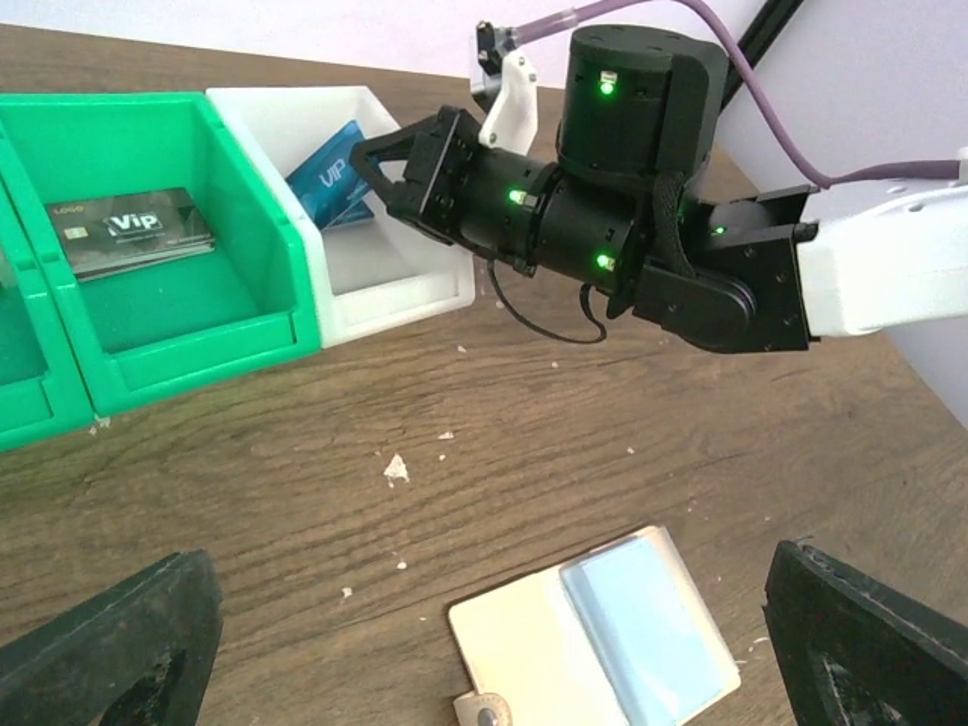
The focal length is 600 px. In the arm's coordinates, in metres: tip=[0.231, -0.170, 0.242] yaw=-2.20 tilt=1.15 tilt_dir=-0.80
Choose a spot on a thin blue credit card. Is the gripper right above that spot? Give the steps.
Thin blue credit card: at (328, 176)
Spot straight below the gripper: below the image
Error right in the image: about -0.056 m
Error up in the image: about 0.324 m
Image right, in the arm's axes = (cos(yaw), sin(yaw)) = (cos(-2.20), sin(-2.20)) = (-0.589, -0.808)
Image up, in the arm's axes = (-sin(yaw), cos(yaw)) = (0.808, -0.589)
Move = error right * image right + error up * image up = -0.056 * (-0.589, -0.808) + 0.324 * (0.808, -0.589) = (0.295, -0.146) m
New position = tip + move = (0.231, -0.170) + (0.295, -0.146) = (0.526, -0.316) m
Length of the move = sqrt(0.295^2 + (-0.146)^2) = 0.329 m
Lined up (within 0.02 m)? 0.329 >= 0.02, so no
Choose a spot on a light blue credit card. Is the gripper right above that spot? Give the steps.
Light blue credit card: at (649, 623)
Spot straight below the gripper: below the image
Error right in the image: about 0.181 m
Error up in the image: about 0.070 m
Image right, in the arm's axes = (cos(yaw), sin(yaw)) = (cos(-2.20), sin(-2.20)) = (-0.589, -0.808)
Image up, in the arm's axes = (-sin(yaw), cos(yaw)) = (0.808, -0.589)
Move = error right * image right + error up * image up = 0.181 * (-0.589, -0.808) + 0.070 * (0.808, -0.589) = (-0.050, -0.187) m
New position = tip + move = (0.231, -0.170) + (-0.050, -0.187) = (0.181, -0.357) m
Length of the move = sqrt((-0.050)^2 + (-0.187)^2) = 0.194 m
Lined up (within 0.02 m)? 0.194 >= 0.02, so no
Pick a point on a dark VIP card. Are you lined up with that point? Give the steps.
Dark VIP card: at (133, 235)
Spot straight below the gripper: below the image
Error right in the image: about -0.164 m
Error up in the image: about 0.271 m
Image right, in the arm's axes = (cos(yaw), sin(yaw)) = (cos(-2.20), sin(-2.20)) = (-0.589, -0.808)
Image up, in the arm's axes = (-sin(yaw), cos(yaw)) = (0.808, -0.589)
Move = error right * image right + error up * image up = -0.164 * (-0.589, -0.808) + 0.271 * (0.808, -0.589) = (0.316, -0.027) m
New position = tip + move = (0.231, -0.170) + (0.316, -0.027) = (0.547, -0.197) m
Length of the move = sqrt(0.316^2 + (-0.027)^2) = 0.317 m
Lined up (within 0.02 m)? 0.317 >= 0.02, so no
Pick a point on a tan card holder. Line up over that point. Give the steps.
Tan card holder: at (545, 649)
Spot straight below the gripper: below the image
Error right in the image: about 0.115 m
Error up in the image: about 0.051 m
Image right, in the arm's axes = (cos(yaw), sin(yaw)) = (cos(-2.20), sin(-2.20)) = (-0.589, -0.808)
Image up, in the arm's axes = (-sin(yaw), cos(yaw)) = (0.808, -0.589)
Move = error right * image right + error up * image up = 0.115 * (-0.589, -0.808) + 0.051 * (0.808, -0.589) = (-0.027, -0.123) m
New position = tip + move = (0.231, -0.170) + (-0.027, -0.123) = (0.204, -0.293) m
Length of the move = sqrt((-0.027)^2 + (-0.123)^2) = 0.126 m
Lined up before the move (within 0.02 m)? 0.126 >= 0.02, so no
